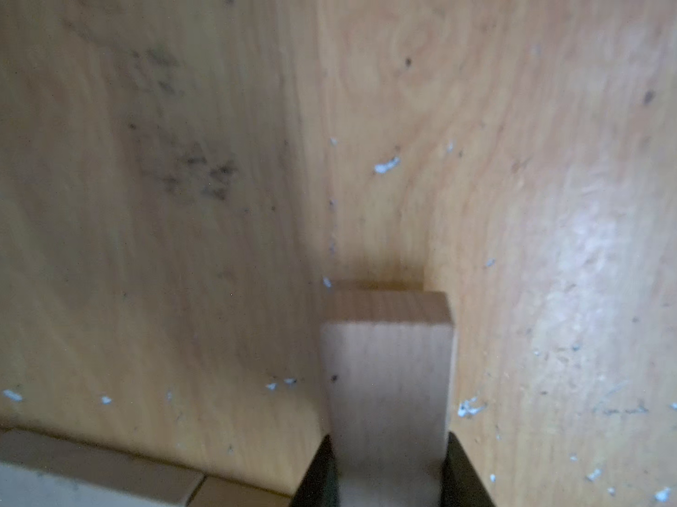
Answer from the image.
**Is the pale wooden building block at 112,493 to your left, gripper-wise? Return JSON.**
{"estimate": true}

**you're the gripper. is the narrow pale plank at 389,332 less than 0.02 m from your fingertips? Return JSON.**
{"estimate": false}

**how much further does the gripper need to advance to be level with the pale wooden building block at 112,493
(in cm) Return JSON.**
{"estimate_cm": 0.6}

